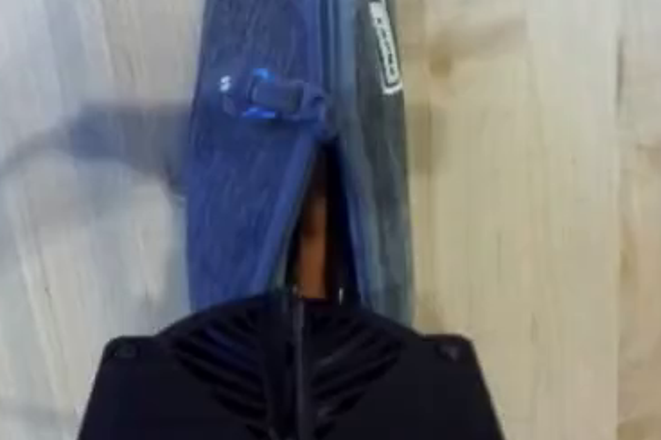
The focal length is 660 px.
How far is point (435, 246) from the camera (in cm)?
31.5
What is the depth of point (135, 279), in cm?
30.3
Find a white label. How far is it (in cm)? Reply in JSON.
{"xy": [388, 81], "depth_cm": 23.5}
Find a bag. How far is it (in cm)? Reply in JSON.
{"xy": [297, 103], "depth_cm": 20.4}
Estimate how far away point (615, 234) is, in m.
0.32
